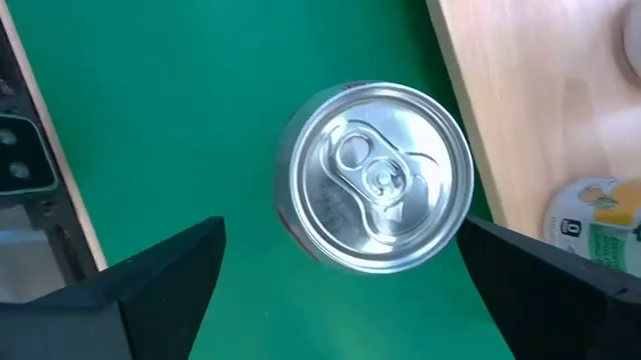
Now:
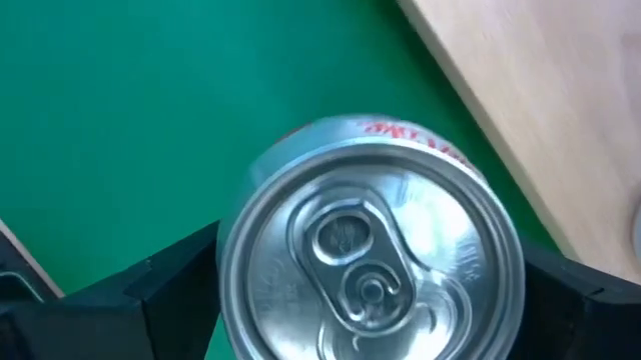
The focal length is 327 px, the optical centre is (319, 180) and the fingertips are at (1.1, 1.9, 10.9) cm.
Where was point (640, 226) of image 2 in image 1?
[551, 209]
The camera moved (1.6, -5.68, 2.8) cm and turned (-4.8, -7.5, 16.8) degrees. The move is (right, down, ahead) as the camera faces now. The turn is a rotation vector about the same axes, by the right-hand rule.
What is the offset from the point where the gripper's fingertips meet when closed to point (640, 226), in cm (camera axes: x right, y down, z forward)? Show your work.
Same point in image 1: (551, 209)
Lens distortion: small
Without the rotation = (551, 209) rotated by (4.8, 7.5, -16.8) degrees = (617, 101)
Shift in y = 101 - 226 = -125 px
Pixels from centre = 101 - 180 = -79 px
Depth = (focal length * move down - pixels from centre * move ahead) / shift = (327 * (-5.68) - (-79) * 2.8) / (-125) = (-1857.36 - (-221.2)) / (-125) = -1636.16 / (-125) = 13.1 cm
Right of the camera ≈ 13.0 cm
Down from the camera ≈ 1.9 cm
Offset = (right, down, depth) - fingertips = (13.0, 1.9, 13.1) - (1.1, 1.9, 10.9) = (11.9, 0.0, 2.2) cm
Between the fingers? no
